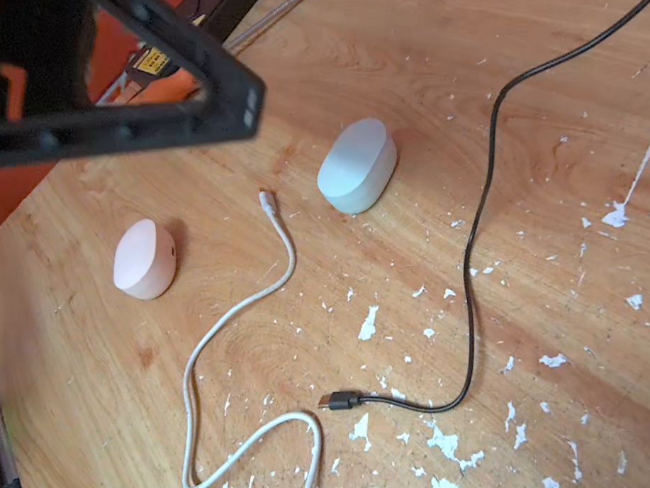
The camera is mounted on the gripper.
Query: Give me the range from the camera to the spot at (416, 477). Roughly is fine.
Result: Estimated at 21 cm.
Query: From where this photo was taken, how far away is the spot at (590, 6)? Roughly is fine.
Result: Close to 30 cm.
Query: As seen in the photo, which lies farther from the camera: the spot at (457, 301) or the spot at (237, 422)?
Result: Probably the spot at (237, 422).
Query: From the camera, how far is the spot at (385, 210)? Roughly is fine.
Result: The depth is 30 cm.
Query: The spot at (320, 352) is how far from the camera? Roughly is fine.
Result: That's 28 cm.
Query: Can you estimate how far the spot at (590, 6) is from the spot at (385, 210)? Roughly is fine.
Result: approx 18 cm
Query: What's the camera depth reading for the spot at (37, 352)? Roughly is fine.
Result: Looks like 43 cm.
